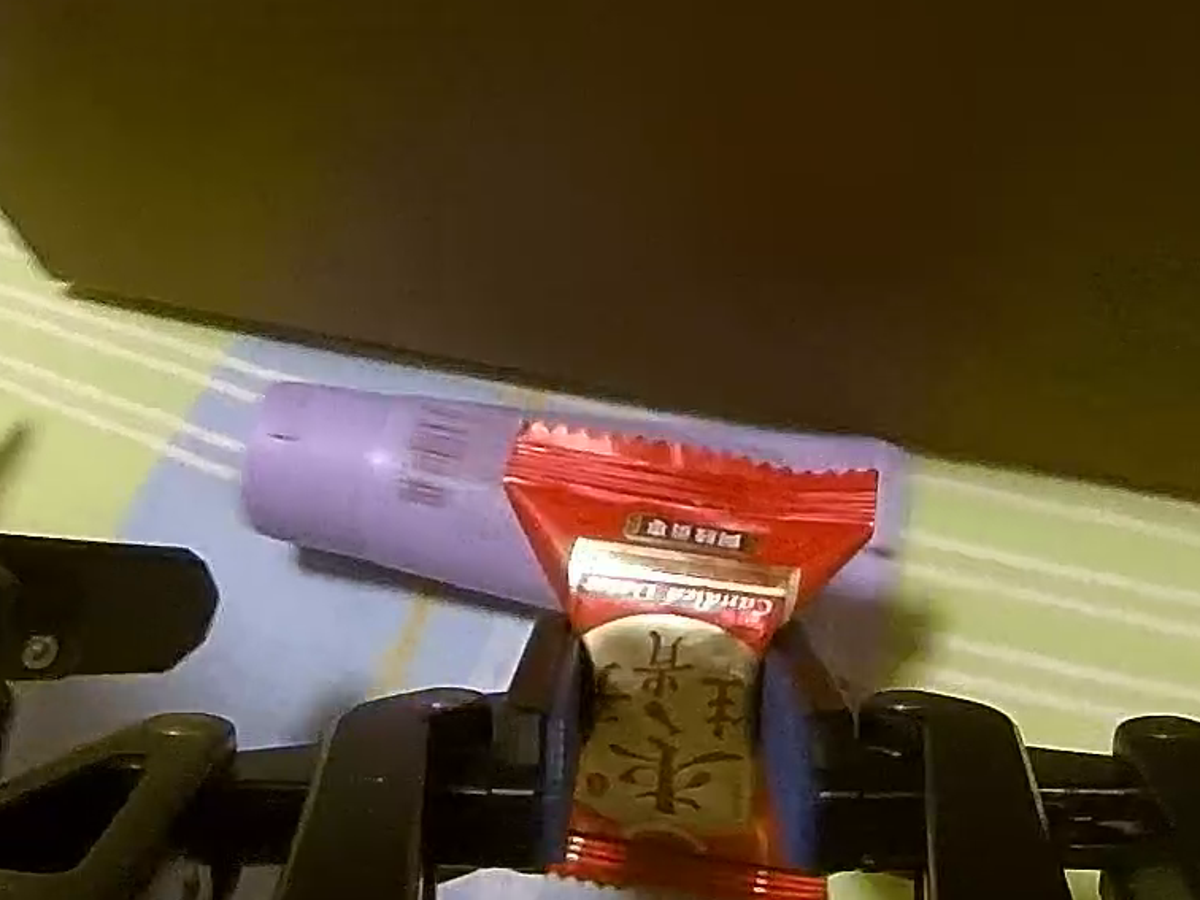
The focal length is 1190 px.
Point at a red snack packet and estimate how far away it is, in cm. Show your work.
Pixel: (675, 551)
Edge pixels: (640, 885), (696, 446)
Span in the image = √((696 - 640)² + (885 - 446)²) = 443 px
True span ≈ 5.5 cm
Distance = focal length · true span / span in the image = 1190 · 5.5 / 443 = 14.8 cm
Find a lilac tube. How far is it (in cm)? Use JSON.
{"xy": [384, 480], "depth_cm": 18.8}
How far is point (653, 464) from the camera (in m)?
0.146
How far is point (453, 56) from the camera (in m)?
0.154
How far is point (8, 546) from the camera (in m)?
0.124
